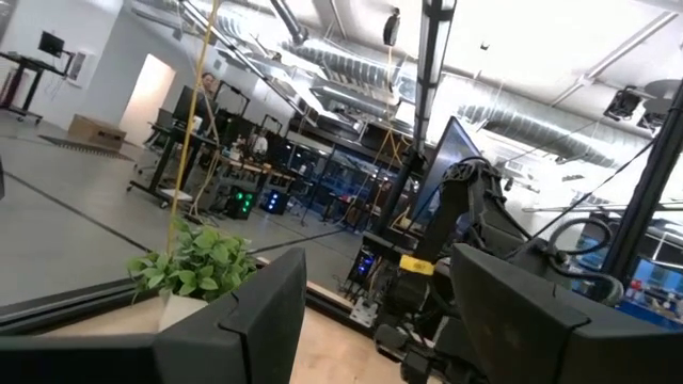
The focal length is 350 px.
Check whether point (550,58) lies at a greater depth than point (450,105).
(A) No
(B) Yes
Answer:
A
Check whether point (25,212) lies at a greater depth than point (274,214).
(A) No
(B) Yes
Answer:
A
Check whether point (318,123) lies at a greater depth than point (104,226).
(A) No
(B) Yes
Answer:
B
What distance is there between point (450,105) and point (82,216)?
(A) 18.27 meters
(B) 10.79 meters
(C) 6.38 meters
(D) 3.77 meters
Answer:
D
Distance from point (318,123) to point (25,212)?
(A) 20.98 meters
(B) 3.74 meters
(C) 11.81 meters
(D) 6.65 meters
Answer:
B
